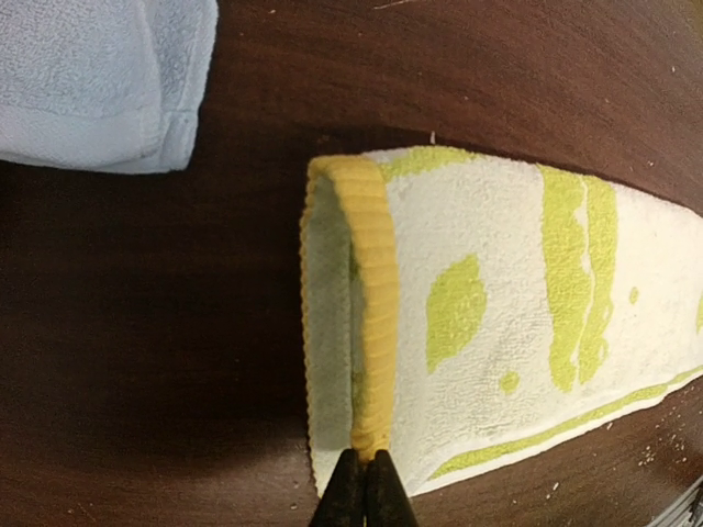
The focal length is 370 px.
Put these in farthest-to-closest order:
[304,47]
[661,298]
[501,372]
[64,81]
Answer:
[661,298] → [501,372] → [304,47] → [64,81]

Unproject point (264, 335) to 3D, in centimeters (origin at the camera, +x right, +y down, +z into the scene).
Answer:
(-3.0, 1.9, 11.0)

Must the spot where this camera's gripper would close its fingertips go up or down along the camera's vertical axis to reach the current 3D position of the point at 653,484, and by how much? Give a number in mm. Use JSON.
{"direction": "down", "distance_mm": 135}

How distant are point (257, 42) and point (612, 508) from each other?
35.3 centimetres

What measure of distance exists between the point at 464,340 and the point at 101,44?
0.150 meters

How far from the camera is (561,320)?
0.456 feet

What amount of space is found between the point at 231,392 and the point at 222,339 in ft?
0.057

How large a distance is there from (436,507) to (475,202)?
0.128 metres

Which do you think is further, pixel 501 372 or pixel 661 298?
pixel 661 298

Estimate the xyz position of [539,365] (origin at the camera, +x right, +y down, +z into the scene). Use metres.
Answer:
(0.074, 0.037, 0.137)

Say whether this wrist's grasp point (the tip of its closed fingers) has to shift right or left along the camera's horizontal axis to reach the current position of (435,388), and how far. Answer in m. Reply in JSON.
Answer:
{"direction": "right", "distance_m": 0.024}

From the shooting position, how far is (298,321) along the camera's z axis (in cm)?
11.3

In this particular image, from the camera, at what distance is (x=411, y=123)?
11.9 centimetres

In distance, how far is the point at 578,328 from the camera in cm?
14.4

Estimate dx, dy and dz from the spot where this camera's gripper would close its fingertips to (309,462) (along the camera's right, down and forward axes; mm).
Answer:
(-19, 13, 24)

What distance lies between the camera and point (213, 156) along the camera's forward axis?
100 millimetres

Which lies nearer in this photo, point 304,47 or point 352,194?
point 352,194

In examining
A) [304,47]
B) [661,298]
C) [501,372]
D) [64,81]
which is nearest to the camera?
[64,81]

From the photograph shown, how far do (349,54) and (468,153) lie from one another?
54 mm

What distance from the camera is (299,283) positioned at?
0.367 ft

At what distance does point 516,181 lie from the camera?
124 mm

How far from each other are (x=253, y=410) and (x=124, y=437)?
0.152ft

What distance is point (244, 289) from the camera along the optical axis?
4.20 inches

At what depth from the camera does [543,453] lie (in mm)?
157

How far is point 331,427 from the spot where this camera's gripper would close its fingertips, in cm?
2.3

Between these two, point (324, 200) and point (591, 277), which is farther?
point (591, 277)

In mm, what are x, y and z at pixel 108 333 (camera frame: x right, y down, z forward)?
(-77, 18, 94)
